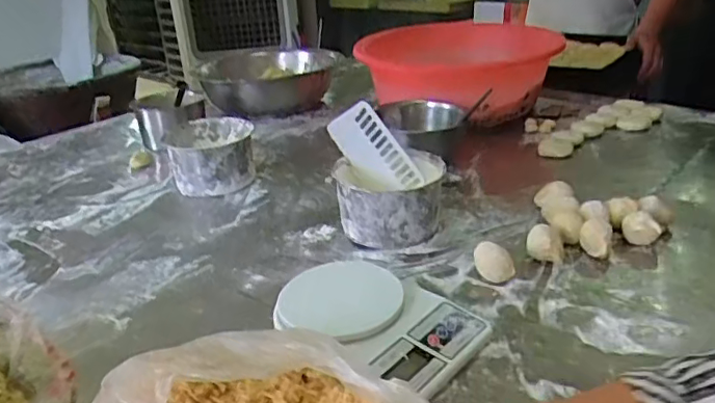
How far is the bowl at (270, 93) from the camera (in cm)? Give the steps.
Endpoints: (193, 73), (334, 68)
Real size ≈ 35.2 cm
Apparent size = √((334 − 193)² + (73 − 68)²) = 141 px
Focal length ≈ 600 px
Distance = focal length × real size / apparent size = 600 × 35.2 / 141 = 149.8 cm
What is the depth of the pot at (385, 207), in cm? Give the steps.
Endpoints: (331, 171), (446, 171)
Real size ≈ 15.7 cm
Apparent size = 446 − 331 = 115 px
Distance = focal length × real size / apparent size = 600 × 15.7 / 115 = 81.9 cm
